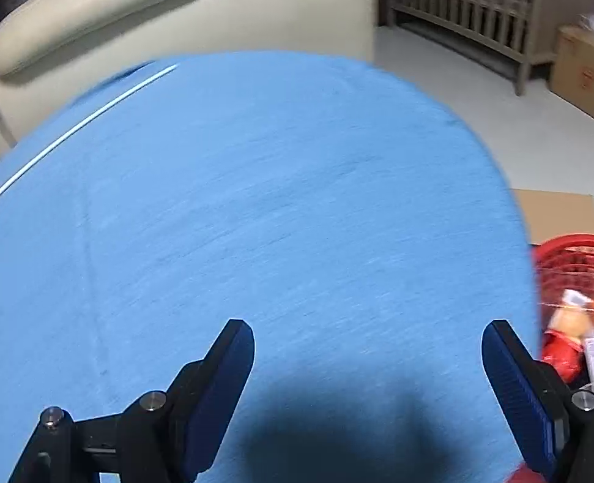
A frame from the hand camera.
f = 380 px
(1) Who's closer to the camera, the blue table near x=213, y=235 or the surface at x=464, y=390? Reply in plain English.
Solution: In this photo, of the blue table near x=213, y=235 and the surface at x=464, y=390, the one closer to the camera is the surface at x=464, y=390.
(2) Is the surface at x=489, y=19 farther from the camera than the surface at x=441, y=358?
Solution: yep
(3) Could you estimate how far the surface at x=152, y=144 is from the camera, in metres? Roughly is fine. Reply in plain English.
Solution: The surface at x=152, y=144 sits 0.46 m from the camera.
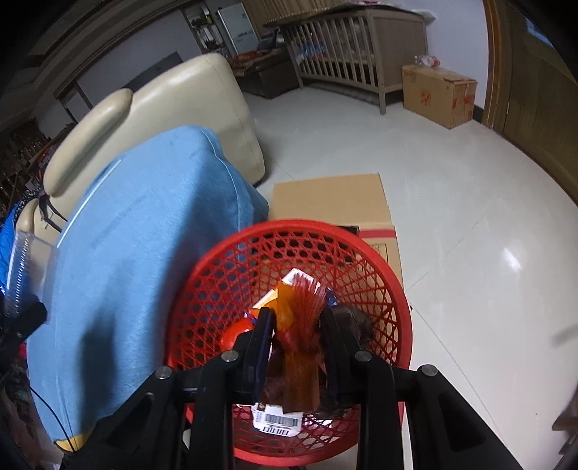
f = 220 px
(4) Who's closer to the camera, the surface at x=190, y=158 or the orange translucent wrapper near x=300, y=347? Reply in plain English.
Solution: In this photo, of the surface at x=190, y=158 and the orange translucent wrapper near x=300, y=347, the one closer to the camera is the orange translucent wrapper near x=300, y=347.
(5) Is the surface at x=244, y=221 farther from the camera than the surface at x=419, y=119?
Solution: nope
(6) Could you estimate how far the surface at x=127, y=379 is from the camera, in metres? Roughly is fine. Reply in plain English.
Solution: The surface at x=127, y=379 sits 0.14 m from the camera.
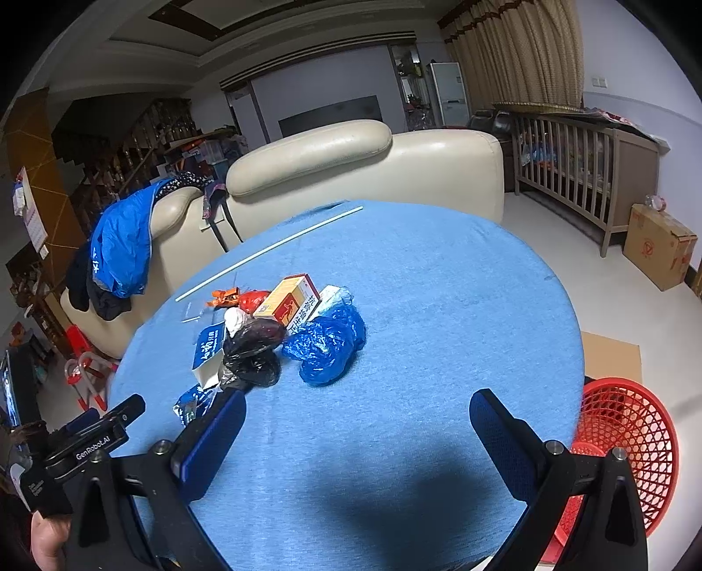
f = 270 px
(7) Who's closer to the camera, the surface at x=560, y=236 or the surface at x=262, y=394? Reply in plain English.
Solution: In this photo, of the surface at x=560, y=236 and the surface at x=262, y=394, the one closer to the camera is the surface at x=262, y=394.
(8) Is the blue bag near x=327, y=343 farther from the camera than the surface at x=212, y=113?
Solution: nope
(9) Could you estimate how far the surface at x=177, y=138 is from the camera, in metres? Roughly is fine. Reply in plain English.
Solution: The surface at x=177, y=138 sits 2.96 m from the camera.
